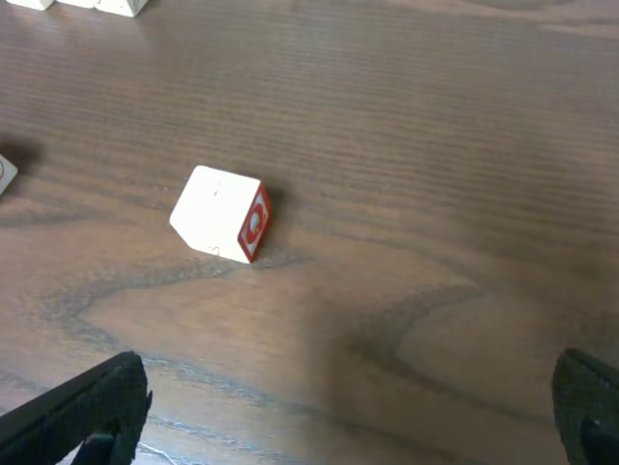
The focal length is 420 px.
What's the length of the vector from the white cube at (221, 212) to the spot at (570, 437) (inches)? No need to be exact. 5 in
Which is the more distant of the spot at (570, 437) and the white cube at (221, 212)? The white cube at (221, 212)
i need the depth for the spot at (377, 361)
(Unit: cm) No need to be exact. 17 cm
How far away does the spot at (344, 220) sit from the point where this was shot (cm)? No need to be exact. 20 cm
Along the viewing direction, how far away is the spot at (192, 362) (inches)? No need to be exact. 7 in
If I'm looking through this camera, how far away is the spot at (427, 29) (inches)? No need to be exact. 10 in
